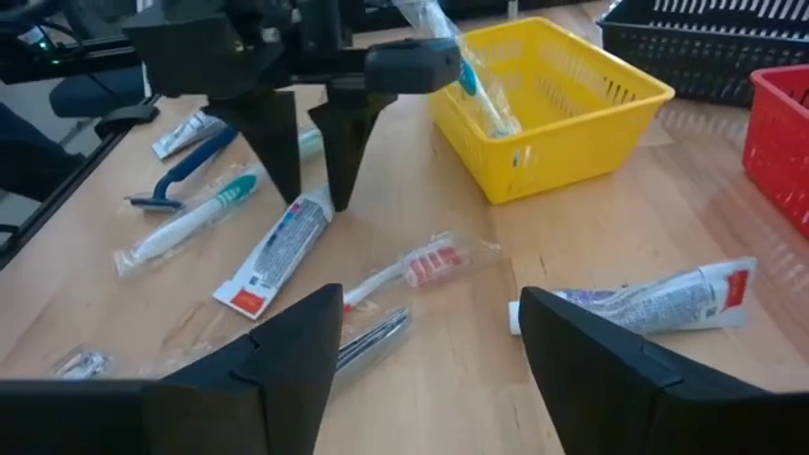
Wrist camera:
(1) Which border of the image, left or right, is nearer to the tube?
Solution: left
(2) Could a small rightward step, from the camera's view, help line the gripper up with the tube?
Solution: no
